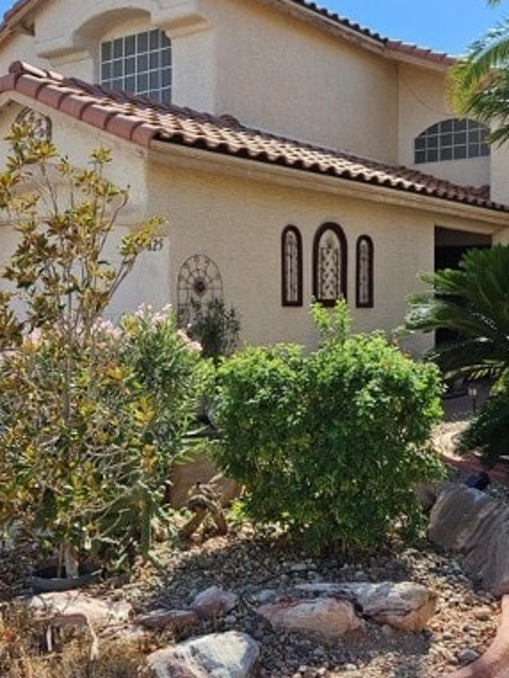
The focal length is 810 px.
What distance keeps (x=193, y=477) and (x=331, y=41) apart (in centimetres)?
1320

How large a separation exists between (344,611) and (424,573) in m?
0.98

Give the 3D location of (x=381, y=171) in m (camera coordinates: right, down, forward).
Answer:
(2.41, -3.18, 15.20)

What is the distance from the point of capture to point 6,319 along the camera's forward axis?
5.05 m

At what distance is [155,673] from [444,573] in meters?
2.11

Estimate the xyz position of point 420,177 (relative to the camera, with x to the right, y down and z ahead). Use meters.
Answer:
(3.60, -3.52, 17.34)

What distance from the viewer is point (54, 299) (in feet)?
17.2

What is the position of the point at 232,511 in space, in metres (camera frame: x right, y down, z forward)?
(-0.16, 1.28, 6.24)

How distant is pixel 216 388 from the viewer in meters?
6.36

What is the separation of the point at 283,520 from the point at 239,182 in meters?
7.33

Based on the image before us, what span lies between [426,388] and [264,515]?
1.37 metres

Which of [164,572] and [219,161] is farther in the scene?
[219,161]

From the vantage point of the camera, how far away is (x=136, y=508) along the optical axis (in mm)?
5689

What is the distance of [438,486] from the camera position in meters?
6.43

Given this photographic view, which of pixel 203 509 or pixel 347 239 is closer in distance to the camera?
pixel 203 509

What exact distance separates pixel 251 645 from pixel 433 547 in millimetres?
2001

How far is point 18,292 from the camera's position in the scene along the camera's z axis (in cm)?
600

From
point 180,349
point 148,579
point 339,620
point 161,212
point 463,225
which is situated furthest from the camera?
point 463,225

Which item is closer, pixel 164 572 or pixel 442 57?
pixel 164 572

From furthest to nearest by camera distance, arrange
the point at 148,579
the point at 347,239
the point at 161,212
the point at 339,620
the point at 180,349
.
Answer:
the point at 347,239 → the point at 161,212 → the point at 180,349 → the point at 148,579 → the point at 339,620

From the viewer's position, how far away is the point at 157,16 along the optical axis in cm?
1455

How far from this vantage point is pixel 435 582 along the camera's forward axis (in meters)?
5.11

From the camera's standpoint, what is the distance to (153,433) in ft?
20.2
